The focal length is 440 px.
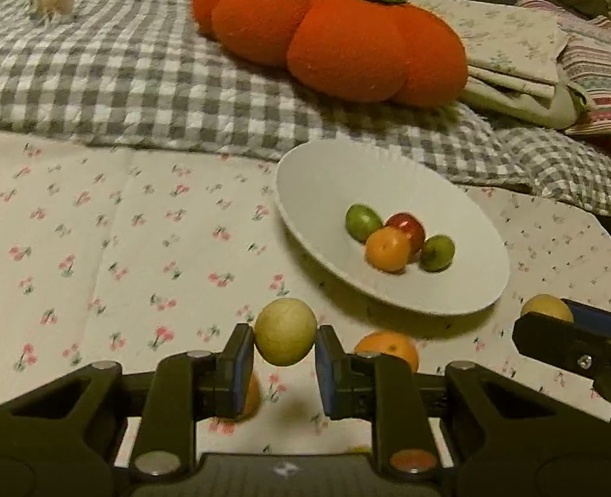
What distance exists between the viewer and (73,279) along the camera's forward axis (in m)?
0.261

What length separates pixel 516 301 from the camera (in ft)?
1.183

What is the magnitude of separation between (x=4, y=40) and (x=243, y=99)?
29.9cm

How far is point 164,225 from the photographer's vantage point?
324 millimetres

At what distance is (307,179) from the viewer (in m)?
0.358

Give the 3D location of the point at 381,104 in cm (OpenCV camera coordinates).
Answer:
(9.0, -16.8, 48.6)

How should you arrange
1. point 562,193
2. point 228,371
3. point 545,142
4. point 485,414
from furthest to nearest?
point 545,142
point 562,193
point 228,371
point 485,414

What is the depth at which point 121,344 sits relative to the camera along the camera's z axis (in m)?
0.239

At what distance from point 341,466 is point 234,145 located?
374 millimetres

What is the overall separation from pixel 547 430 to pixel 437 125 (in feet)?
1.594

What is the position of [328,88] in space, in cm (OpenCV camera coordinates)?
(2.5, -16.1, 41.9)

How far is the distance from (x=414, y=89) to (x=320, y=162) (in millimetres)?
156

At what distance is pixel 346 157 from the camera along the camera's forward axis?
1.306 feet

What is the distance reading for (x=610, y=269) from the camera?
0.439 m

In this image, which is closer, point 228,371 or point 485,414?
point 485,414

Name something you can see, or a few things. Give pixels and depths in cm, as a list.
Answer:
- grey gingham blanket (87, 74): 36.5 cm
- cherry-print tablecloth (58, 249): 27.5 cm
- orange pumpkin cushion (338, 33): 39.1 cm
- pale yellow-green fruit (286, 332): 14.9 cm

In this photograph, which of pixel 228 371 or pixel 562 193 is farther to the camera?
pixel 562 193

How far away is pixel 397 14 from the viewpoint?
1.450 ft
